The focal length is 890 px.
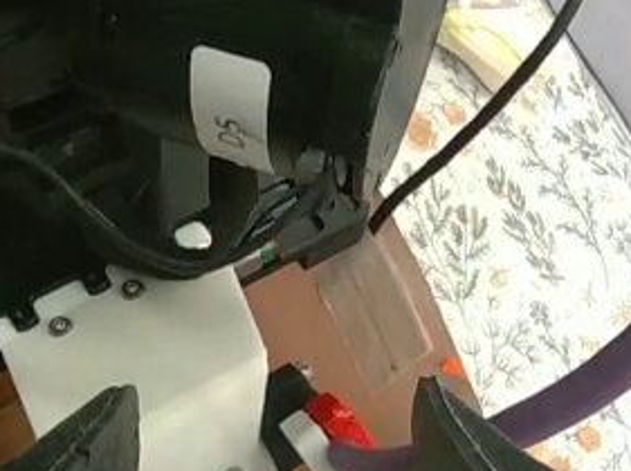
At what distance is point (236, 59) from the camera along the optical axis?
5.44 inches

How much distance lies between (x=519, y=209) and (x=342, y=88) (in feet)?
1.78

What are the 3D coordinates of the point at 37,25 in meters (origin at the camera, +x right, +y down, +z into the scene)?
(-0.051, -0.038, 0.162)

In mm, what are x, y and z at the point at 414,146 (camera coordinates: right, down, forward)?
(69, -62, 634)

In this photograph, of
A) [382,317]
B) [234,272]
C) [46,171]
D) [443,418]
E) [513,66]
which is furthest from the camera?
[513,66]

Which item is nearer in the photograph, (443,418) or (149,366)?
(443,418)

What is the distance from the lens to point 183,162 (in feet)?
0.73

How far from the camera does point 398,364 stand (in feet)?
0.84

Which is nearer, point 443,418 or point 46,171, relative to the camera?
point 443,418

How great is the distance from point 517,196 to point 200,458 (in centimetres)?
50.3

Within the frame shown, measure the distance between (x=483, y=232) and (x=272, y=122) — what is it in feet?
1.68

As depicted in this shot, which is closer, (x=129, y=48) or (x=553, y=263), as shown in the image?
(x=129, y=48)

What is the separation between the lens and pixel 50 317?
0.22 m

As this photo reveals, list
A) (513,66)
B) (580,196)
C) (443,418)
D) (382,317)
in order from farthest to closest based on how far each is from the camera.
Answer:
1. (580,196)
2. (513,66)
3. (382,317)
4. (443,418)

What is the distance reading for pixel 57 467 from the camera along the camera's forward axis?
4.00 inches

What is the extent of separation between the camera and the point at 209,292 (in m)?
0.22

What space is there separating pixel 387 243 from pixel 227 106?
134mm

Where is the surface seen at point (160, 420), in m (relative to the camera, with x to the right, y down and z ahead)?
(-0.034, 0.041, 0.191)

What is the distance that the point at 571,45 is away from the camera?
754 mm

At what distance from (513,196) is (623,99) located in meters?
0.16

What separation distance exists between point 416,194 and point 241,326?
0.42 m

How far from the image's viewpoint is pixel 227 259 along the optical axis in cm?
22.5

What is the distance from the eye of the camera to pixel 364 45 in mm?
130
